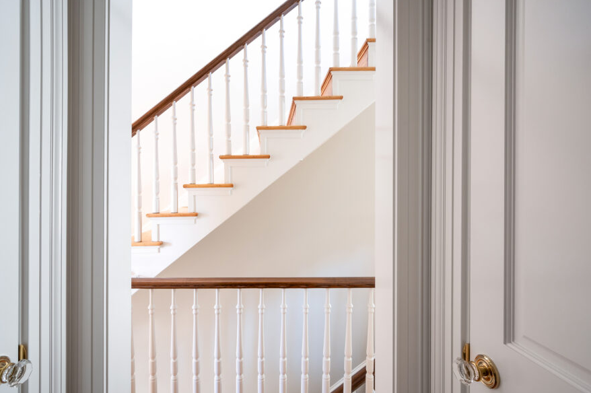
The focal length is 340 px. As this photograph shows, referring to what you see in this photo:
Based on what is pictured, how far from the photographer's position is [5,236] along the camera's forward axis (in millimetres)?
646

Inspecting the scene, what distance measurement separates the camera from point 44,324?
0.74 meters

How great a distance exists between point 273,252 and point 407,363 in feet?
7.52

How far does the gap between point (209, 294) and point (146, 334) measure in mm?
675

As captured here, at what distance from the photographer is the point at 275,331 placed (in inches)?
121

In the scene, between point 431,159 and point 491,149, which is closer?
point 491,149

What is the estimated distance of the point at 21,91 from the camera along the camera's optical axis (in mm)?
695

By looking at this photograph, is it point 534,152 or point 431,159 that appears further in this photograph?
point 431,159

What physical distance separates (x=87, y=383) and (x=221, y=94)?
9.29 ft

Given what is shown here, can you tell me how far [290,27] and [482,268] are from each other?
9.89 feet

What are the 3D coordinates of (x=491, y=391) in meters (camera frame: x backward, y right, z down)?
(-0.70, 0.39, 0.39)

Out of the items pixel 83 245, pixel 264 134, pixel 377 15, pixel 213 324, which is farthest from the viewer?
pixel 213 324

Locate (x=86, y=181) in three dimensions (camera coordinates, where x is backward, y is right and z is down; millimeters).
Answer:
(-862, -542, -39)

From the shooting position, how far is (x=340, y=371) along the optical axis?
10.0ft

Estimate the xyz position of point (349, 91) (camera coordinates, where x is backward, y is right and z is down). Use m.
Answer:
(-2.34, 0.35, -0.70)

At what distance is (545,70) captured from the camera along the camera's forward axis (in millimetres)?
577

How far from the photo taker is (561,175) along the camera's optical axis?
0.54 m

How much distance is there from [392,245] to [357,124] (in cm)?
244

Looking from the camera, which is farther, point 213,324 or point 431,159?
point 213,324

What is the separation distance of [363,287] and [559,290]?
43.2 inches

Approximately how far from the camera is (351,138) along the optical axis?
322 cm

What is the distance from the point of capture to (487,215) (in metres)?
0.71

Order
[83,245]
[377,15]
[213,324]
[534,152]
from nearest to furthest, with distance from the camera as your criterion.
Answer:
[534,152]
[83,245]
[377,15]
[213,324]
